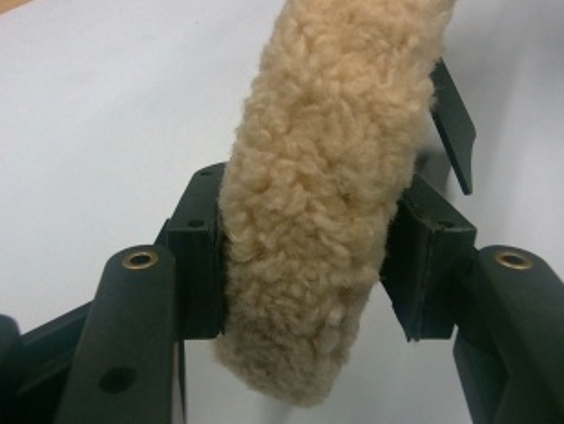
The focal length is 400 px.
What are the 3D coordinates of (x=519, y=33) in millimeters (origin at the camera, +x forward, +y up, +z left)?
(325, 146, -195)

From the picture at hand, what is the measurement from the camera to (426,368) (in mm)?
147

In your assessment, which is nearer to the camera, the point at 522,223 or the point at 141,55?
the point at 522,223

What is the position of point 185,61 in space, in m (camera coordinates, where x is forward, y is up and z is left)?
(0.296, 0.114, 0.073)

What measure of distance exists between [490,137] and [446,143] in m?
0.074

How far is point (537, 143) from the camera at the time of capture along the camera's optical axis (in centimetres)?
23.1

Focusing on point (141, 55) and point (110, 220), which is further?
point (141, 55)

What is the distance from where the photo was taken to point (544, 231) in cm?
18.8

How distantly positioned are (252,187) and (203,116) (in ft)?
0.608

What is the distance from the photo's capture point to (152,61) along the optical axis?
0.297 meters

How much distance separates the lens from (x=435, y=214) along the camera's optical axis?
0.084 m

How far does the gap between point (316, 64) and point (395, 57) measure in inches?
0.57

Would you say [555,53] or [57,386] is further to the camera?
[555,53]

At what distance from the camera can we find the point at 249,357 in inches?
3.44

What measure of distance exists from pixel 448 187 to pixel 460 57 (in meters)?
0.147

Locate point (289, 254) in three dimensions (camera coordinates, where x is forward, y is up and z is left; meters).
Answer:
(0.078, -0.008, -0.001)

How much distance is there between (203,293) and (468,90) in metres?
0.255

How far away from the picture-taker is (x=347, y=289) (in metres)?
0.079

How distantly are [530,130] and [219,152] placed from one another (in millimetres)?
186

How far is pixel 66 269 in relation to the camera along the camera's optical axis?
173mm

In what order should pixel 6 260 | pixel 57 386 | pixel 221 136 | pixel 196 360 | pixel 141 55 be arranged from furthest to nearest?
pixel 141 55, pixel 221 136, pixel 6 260, pixel 196 360, pixel 57 386

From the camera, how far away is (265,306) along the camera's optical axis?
8.2 cm

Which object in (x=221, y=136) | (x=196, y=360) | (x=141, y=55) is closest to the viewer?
(x=196, y=360)
